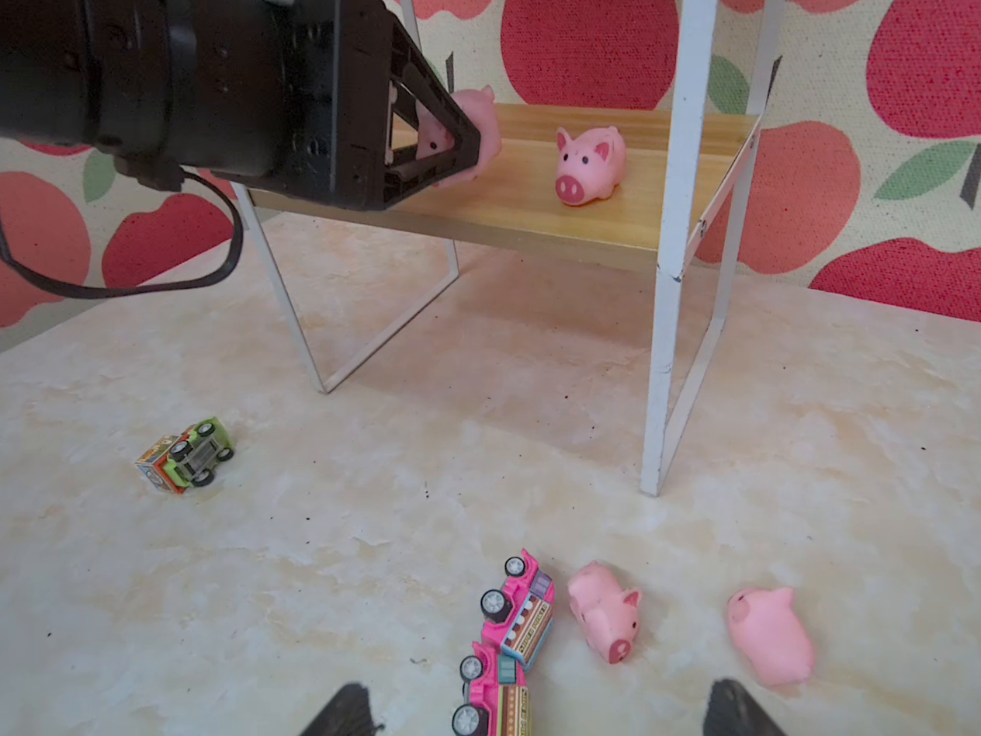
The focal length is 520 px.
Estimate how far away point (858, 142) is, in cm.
44.1
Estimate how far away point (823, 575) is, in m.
0.295
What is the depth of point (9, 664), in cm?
29.5
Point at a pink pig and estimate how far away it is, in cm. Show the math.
Location: (594, 156)
Edges: (558, 166), (625, 166)
Size in the image = 625 − 558 = 67 px
True size ≈ 3.5 cm
Distance = focal length × true size ÷ size in the image = 520 × 3.5 ÷ 67 = 27.2 cm
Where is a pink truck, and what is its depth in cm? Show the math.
Location: (517, 609)
Edges: (490, 589), (550, 624)
Size in the image = √((550 − 490)² + (624 − 589)²) = 69 px
True size ≈ 3.4 cm
Distance = focal length × true size ÷ size in the image = 520 × 3.4 ÷ 69 = 25.6 cm
